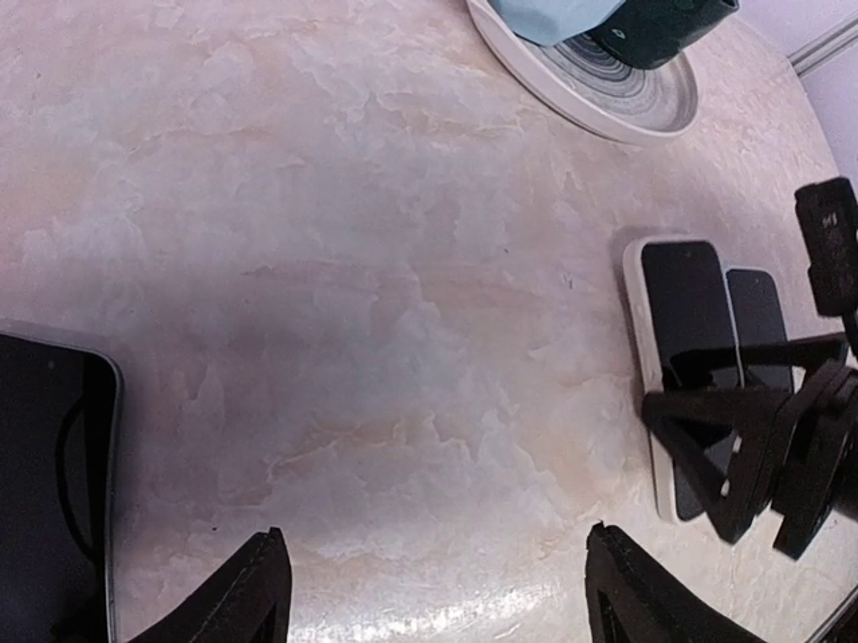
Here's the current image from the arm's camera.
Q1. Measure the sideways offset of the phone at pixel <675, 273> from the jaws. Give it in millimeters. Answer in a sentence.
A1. I need to move sideways to line up with the phone at pixel <675, 273>, and the move is 131 mm right.

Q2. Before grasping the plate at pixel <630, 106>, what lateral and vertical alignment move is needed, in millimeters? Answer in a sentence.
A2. In the plane normal to the approach direction, the tool must move to align with the plate by 128 mm right and 95 mm up.

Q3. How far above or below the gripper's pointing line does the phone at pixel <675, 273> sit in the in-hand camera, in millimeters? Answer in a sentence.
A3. On the wrist cam picture, the phone at pixel <675, 273> is away from where the fingers aim, vertically, by 9 mm up.

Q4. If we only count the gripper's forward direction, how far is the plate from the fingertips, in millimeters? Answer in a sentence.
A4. In the pointing direction, the distance still to close between the jaws and the plate is 233 mm.

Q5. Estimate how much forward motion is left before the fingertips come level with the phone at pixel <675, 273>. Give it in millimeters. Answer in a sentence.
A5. The gripper's remaining advance to be level with the phone at pixel <675, 273> is 156 mm.

